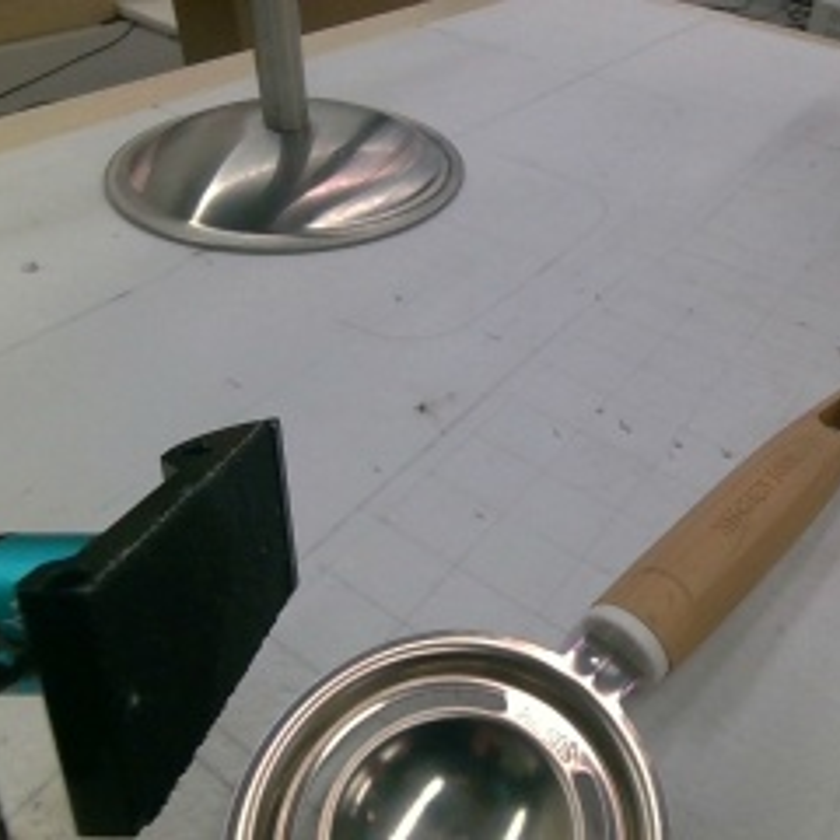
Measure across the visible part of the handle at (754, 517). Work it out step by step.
Real size ≈ 2.1 cm
Edges: (720, 486), (787, 548)
Apparent size = √((787 - 720)² + (548 - 486)²) = 91 px
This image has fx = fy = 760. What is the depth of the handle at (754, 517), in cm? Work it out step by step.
Depth = focal length × real size / apparent size = 760 × 2.1 / 91 = 17.5 cm
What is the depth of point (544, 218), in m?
0.322
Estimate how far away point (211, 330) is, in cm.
24.1
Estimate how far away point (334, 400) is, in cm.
22.1
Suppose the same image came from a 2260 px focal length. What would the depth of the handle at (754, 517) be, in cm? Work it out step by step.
Depth = focal length × real size / apparent size = 2260 × 2.1 / 91 = 52.2 cm
